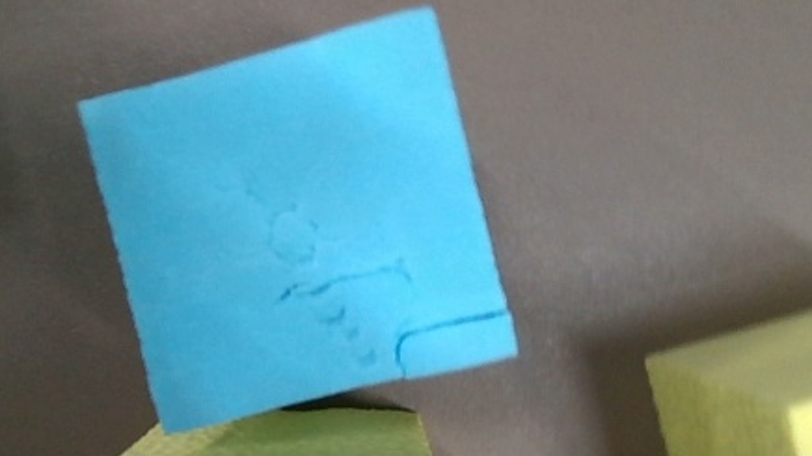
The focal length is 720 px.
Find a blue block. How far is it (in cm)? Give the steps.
Position in the image: (293, 203)
Opposite edges: (123, 267), (473, 180)
Size in the image = √((473 - 123)² + (267 - 180)²) = 361 px
Physical size ≈ 6.0 cm
Distance = focal length × physical size / size in the image = 720 × 6.0 / 361 = 12.0 cm
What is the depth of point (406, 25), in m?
0.117
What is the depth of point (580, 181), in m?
0.174
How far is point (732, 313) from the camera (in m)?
0.173
